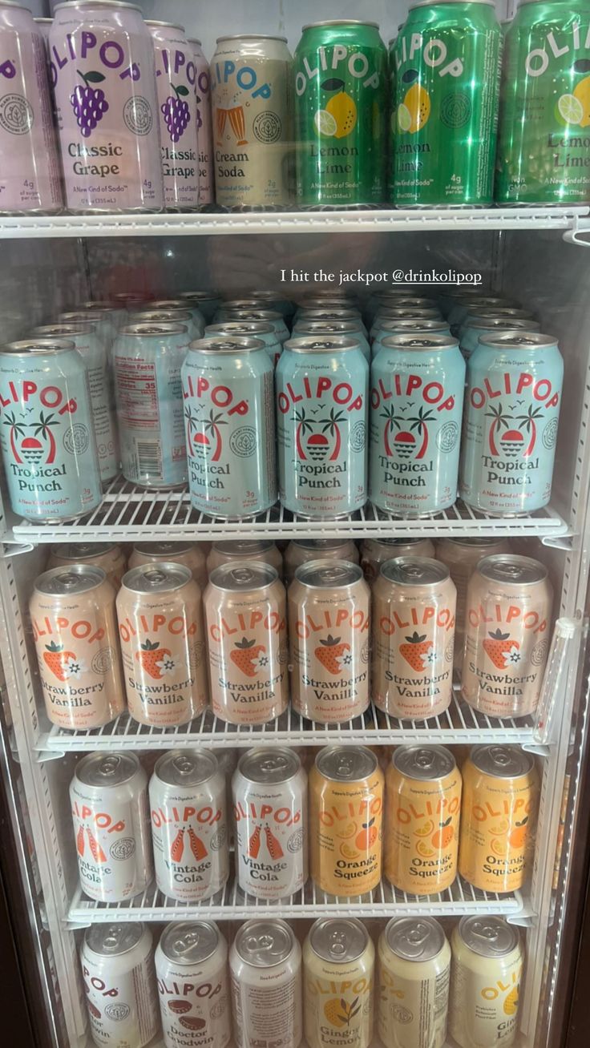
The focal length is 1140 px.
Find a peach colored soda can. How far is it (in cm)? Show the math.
Pixel: (78, 646)
Endpoints: (69, 566), (86, 727)
Span in the image = √((86 - 69)² + (727 - 566)²) = 162 px
Physical span ≈ 11.7 cm
Depth = focal length × physical span / span in the image = 1140 × 11.7 / 162 = 82.3 cm
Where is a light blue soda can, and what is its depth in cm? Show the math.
Pixel: (415, 424)
Endpoints: (409, 516), (422, 336)
Span in the image = √((422 - 409)² + (516 - 336)²) = 180 px
Physical span ≈ 12.0 cm
Depth = focal length × physical span / span in the image = 1140 × 12.0 / 180 = 76.0 cm
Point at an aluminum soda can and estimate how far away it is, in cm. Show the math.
Pixel: (177, 115)
Endpoints: (169, 23), (183, 210)
Span in the image = √((183 - 169)² + (210 - 23)²) = 188 px
Physical span ≈ 12.7 cm
Depth = focal length × physical span / span in the image = 1140 × 12.7 / 188 = 77.0 cm
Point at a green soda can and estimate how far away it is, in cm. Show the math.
Pixel: (341, 114)
Endpoints: (341, 22), (341, 207)
Span in the image = 207 - 22 = 185 px
Physical span ≈ 12.2 cm
Depth = focal length × physical span / span in the image = 1140 × 12.2 / 185 = 75.2 cm
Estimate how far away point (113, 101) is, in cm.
72.5
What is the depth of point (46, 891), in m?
0.876
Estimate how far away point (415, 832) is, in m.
0.869
